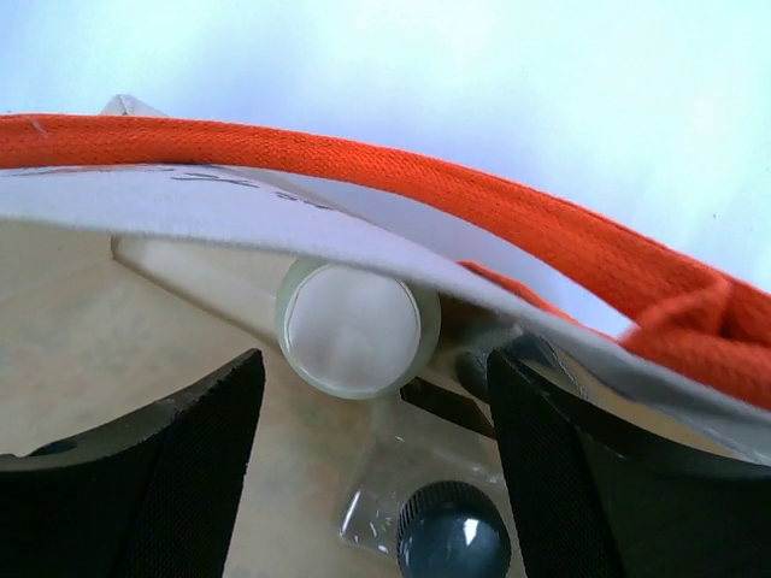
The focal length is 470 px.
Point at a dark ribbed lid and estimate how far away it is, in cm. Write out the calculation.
Position in the image: (457, 532)
Endpoints: (398, 529), (506, 529)
Apparent size = 506 - 398 = 108 px
Physical size: about 3.3 cm
Depth = focal length * physical size / apparent size = 470 * 3.3 / 108 = 14.4 cm
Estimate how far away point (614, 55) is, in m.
0.310
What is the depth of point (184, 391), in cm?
10.7
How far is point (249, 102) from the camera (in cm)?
30.6
